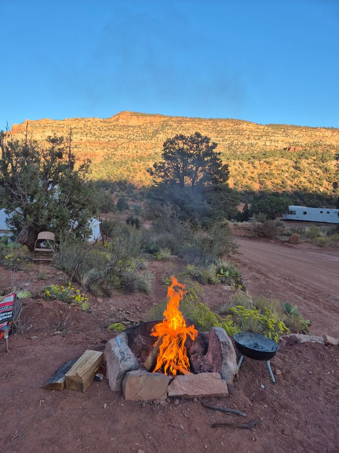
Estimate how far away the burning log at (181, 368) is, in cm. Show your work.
Endpoints: (171, 366), (192, 374)
True size ≈ 26.1 cm
Size in the image = √((192 − 171)² + (374 − 366)²) = 22 px
Focal length ≈ 270 px
Distance from the camera = focal length × true size / size in the image = 270 × 26.1 / 22 = 320.3 cm
